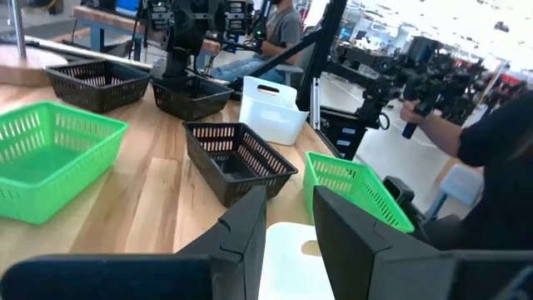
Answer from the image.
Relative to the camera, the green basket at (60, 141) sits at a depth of 35.0 cm.
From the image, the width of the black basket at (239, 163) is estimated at 17.3 cm.
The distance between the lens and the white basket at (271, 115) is 55.2 cm.
